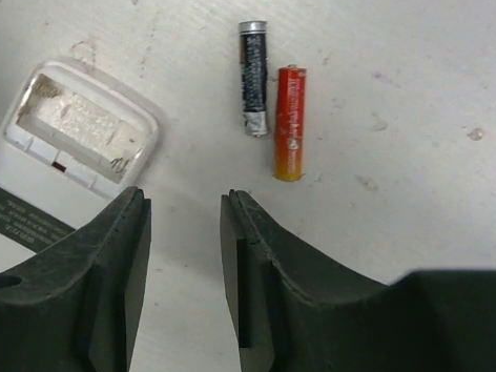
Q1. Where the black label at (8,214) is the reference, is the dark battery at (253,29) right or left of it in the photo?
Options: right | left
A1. right

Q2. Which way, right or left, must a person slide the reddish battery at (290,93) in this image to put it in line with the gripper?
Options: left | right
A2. left

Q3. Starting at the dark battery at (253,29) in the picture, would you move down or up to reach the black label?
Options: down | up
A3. down

